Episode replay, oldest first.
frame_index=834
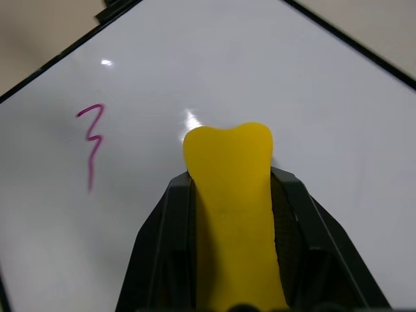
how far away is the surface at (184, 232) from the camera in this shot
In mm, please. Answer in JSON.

{"estimate_mm": 65}

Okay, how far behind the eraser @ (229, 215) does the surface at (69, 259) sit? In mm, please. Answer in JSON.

{"estimate_mm": 26}

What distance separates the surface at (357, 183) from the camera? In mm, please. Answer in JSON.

{"estimate_mm": 102}

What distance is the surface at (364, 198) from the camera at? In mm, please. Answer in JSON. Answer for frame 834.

{"estimate_mm": 100}

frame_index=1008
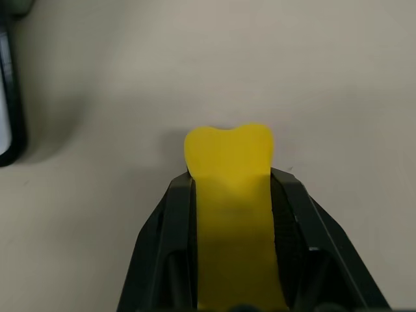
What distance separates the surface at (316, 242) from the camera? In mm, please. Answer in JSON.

{"estimate_mm": 61}

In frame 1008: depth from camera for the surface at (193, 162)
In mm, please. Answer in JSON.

{"estimate_mm": 90}

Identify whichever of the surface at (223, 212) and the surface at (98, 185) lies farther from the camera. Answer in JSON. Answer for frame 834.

{"estimate": "surface at (98, 185)"}

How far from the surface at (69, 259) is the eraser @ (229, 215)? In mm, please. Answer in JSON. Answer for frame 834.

{"estimate_mm": 76}

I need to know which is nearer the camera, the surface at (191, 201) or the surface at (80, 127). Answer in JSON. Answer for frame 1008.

{"estimate": "surface at (191, 201)"}

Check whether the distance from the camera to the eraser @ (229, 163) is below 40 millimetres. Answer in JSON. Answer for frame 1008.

{"estimate": false}

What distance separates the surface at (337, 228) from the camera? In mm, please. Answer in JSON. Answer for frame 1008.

{"estimate_mm": 66}

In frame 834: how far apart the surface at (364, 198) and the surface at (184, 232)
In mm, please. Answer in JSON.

{"estimate_mm": 76}

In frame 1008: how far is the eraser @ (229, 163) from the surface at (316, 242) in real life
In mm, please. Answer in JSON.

{"estimate_mm": 39}

